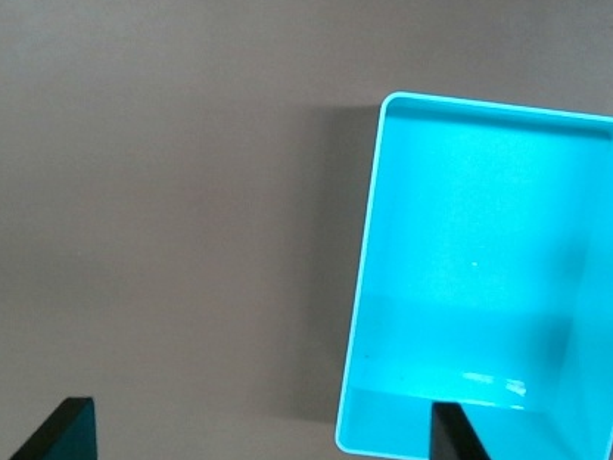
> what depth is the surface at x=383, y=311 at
approximately 56.4 centimeters
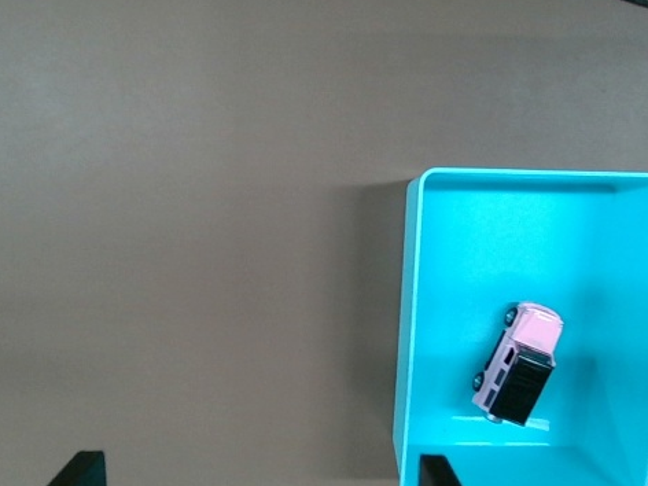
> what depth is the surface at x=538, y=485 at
approximately 50.1 centimeters
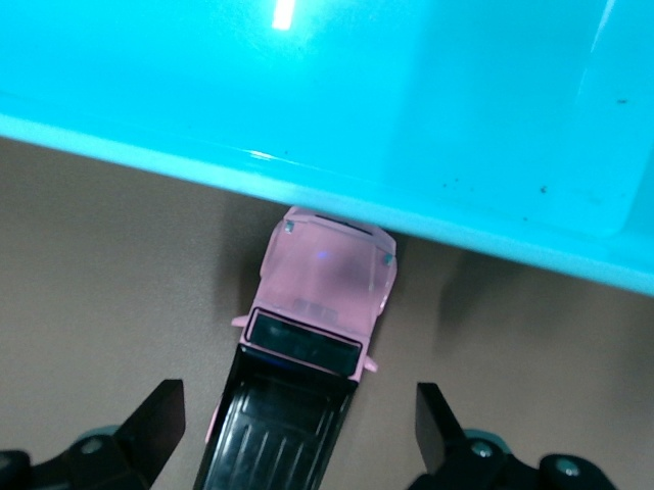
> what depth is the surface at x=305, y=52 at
approximately 15.6 centimeters
